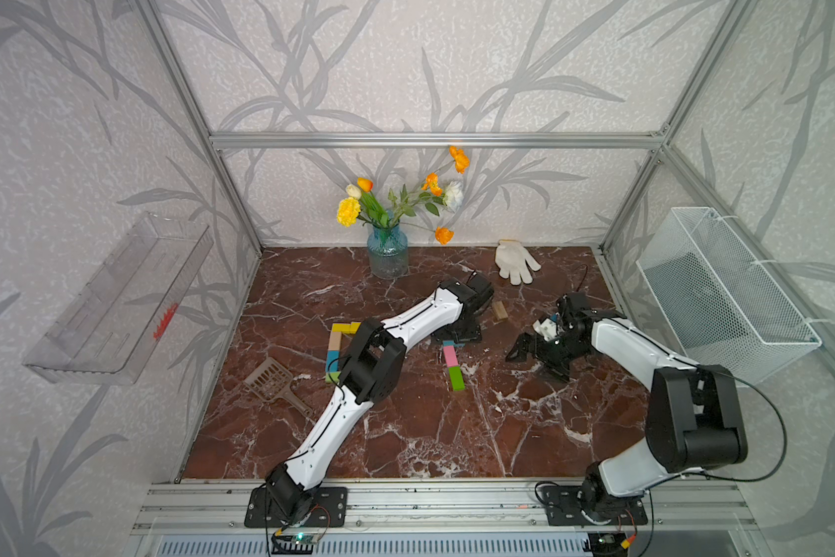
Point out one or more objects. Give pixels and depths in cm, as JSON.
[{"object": "white work glove", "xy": [513, 262], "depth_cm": 118.6}, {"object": "brown wooden block", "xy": [500, 313], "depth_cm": 105.1}, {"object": "artificial flower bouquet", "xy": [364, 204], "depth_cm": 101.6}, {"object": "blue glass vase", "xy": [389, 243], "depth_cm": 110.8}]
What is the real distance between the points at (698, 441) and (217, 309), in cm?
109.7
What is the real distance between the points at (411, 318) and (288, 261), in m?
0.689
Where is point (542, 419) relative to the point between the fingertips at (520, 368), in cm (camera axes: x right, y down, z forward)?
4.8, 11.8, -1.7
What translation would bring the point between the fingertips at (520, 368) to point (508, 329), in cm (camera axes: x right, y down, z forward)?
0.6, -7.4, 14.1
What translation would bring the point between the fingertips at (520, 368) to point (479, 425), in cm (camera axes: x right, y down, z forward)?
-10.5, 12.7, -2.7
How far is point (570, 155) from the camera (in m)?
1.029
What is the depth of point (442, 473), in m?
0.798
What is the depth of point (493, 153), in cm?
102.1
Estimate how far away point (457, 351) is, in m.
0.988
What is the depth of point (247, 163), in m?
1.033
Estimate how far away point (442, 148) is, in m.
1.004
